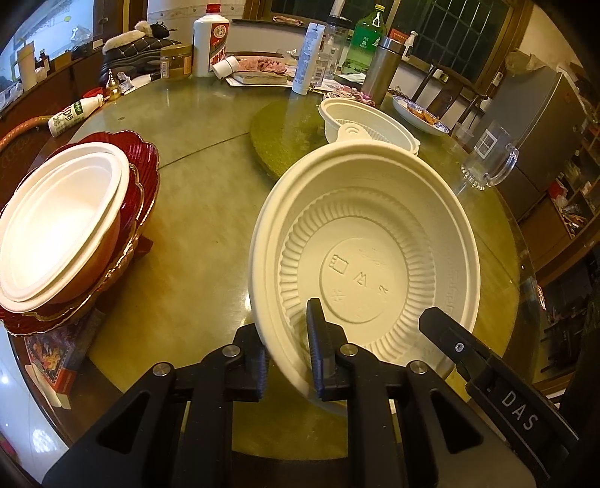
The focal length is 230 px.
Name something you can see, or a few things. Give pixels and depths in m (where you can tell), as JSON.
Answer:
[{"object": "worktop", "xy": [203, 210], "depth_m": 0.230}, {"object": "green bottle", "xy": [366, 38]}, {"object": "steel flask", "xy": [383, 71], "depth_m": 0.409}, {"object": "cream plastic bowl", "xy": [366, 263], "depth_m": 0.143}, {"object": "clear glass mug", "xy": [489, 158]}, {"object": "red label", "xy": [215, 42]}]

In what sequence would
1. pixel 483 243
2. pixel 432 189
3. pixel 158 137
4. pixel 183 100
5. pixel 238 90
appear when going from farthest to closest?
pixel 238 90, pixel 183 100, pixel 483 243, pixel 158 137, pixel 432 189

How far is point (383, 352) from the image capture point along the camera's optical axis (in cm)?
13.0

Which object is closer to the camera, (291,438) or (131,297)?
(291,438)

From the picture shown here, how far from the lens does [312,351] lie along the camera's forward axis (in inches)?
3.19

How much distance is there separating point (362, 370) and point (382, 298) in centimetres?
8.4

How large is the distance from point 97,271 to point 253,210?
6.66 inches

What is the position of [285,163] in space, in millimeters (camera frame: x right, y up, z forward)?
(-4, 97, 263)

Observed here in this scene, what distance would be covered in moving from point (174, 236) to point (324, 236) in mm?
149

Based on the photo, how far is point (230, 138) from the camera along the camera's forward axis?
304 millimetres

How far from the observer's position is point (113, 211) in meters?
0.10

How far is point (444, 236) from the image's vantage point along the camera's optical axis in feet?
0.44

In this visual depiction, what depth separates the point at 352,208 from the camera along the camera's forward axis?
141 mm

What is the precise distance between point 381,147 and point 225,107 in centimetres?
34.5

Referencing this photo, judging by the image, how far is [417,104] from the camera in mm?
1212

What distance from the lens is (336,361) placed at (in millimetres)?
75

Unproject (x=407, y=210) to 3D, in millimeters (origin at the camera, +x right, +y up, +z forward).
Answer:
(80, 24, 141)
